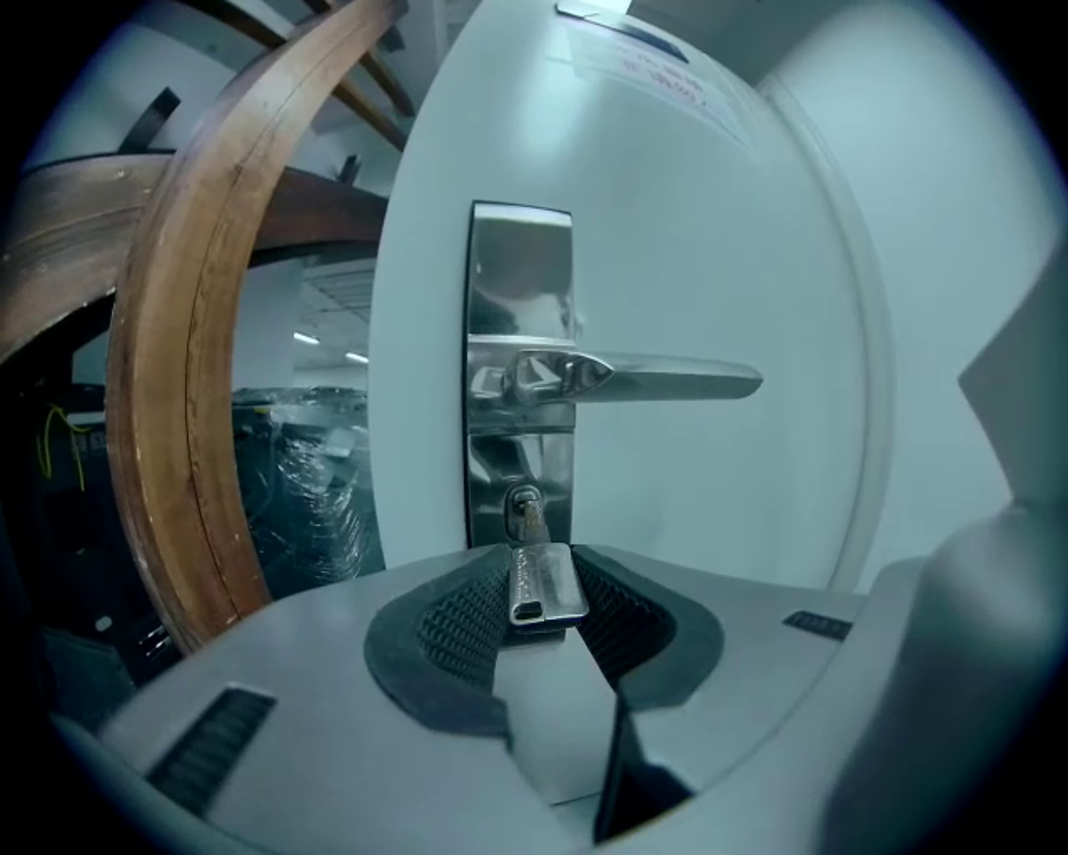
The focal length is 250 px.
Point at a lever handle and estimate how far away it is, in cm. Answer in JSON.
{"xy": [584, 369], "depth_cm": 11.0}
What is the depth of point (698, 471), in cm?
18.7
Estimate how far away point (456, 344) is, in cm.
13.6
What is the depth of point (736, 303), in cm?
18.5
